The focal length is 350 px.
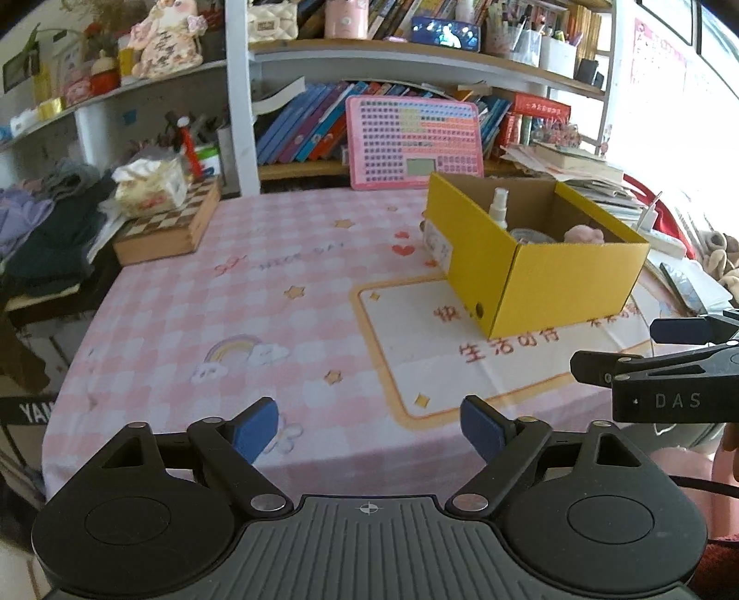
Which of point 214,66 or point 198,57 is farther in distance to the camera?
point 214,66

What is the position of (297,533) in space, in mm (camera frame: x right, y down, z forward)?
(-13, 38, 52)

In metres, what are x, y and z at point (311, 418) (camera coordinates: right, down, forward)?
(-0.050, 0.085, 0.281)

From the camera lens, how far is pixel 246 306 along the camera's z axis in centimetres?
39.2

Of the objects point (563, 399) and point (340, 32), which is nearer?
point (563, 399)

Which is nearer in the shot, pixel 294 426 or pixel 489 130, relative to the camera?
pixel 294 426

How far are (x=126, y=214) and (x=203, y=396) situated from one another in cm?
41.8

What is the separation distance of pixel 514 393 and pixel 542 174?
0.569 meters

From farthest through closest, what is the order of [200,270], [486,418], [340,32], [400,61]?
[400,61] > [340,32] > [200,270] > [486,418]

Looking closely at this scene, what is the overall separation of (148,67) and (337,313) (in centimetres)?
61.4

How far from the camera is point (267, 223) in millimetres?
566

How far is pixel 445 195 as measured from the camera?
1.353 feet

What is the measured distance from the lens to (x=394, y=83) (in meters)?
0.660

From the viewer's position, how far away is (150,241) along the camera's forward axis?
1.496 feet

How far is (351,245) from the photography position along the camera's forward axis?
0.508 m

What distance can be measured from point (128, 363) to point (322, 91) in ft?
2.172

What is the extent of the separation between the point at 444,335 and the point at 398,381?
0.270ft

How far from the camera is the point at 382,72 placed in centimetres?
75.2

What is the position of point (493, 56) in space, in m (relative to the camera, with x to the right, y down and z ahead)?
(0.290, -0.620, 0.600)

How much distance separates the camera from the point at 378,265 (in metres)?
0.467

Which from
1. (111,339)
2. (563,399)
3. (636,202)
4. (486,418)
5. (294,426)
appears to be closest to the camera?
(486,418)

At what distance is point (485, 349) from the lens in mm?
348

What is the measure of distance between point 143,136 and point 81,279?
594 millimetres
